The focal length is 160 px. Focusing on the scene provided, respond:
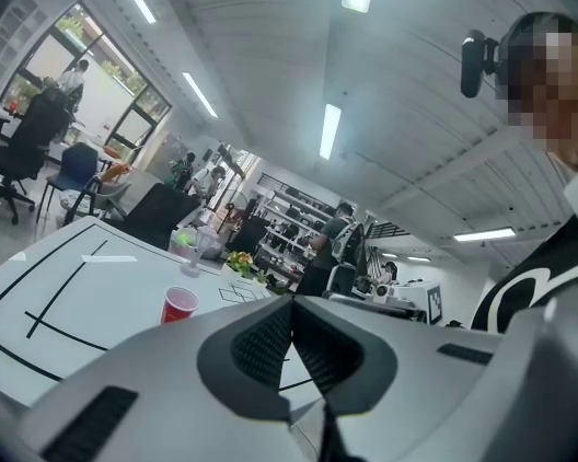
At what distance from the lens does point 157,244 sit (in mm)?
1110

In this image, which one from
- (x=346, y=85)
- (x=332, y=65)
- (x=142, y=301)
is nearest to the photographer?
(x=142, y=301)

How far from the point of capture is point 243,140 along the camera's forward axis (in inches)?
149.84

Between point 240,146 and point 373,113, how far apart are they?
341.4 cm

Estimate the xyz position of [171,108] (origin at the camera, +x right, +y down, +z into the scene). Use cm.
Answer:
(-307.4, -310.2, 308.5)

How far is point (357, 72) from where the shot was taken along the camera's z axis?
1.236m

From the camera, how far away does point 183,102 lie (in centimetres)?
314.2

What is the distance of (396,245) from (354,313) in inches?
240.62

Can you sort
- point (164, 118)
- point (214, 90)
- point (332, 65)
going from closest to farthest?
point (332, 65), point (214, 90), point (164, 118)

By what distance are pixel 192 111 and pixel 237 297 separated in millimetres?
5196

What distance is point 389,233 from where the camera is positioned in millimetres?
5124

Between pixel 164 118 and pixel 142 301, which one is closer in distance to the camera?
pixel 142 301

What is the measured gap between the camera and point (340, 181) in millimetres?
3796

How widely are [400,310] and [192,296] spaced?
373 millimetres

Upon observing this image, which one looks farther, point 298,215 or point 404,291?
point 298,215

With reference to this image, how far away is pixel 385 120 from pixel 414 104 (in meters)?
0.446

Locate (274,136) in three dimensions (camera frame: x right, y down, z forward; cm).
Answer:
(-32.7, -208.0, 329.3)

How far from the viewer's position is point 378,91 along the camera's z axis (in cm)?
133.1

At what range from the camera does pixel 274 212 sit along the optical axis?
363.1cm

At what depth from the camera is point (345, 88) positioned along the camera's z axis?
149.7cm

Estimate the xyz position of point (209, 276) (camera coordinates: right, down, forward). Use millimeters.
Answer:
(-307, 181, 605)

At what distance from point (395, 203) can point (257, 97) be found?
10.866 feet

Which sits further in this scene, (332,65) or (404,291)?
(332,65)
